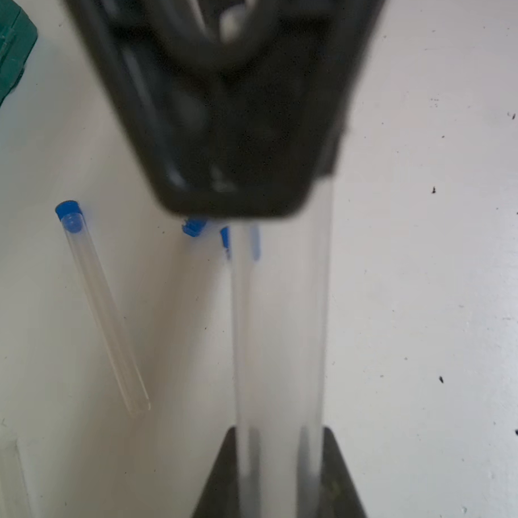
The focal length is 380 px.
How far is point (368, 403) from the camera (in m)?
0.209
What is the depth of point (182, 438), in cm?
22.8
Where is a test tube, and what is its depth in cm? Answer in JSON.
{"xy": [97, 290], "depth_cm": 27.4}
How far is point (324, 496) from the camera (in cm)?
6.8
